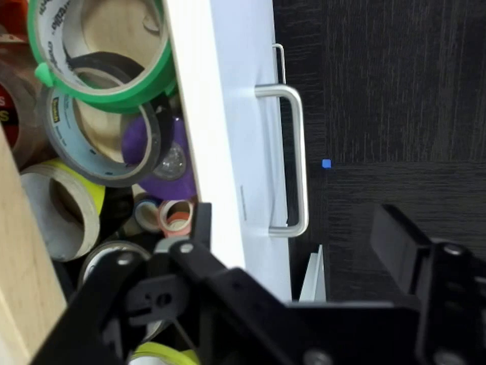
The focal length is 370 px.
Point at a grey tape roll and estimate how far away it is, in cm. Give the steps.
Pixel: (4, 66)
Edge pixels: (2, 53), (40, 154)
Apparent size = √((40 - 2)² + (154 - 53)²) = 108 px
Actual size ≈ 8.2 cm
Depth = focal length · actual size / apparent size = 370 · 8.2 / 108 = 28.1 cm
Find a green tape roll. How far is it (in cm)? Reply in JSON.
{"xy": [119, 99], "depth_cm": 21.8}
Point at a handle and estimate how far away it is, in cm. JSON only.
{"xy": [278, 90], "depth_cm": 22.8}
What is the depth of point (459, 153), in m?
0.92
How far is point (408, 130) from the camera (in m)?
0.94
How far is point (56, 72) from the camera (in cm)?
21.9
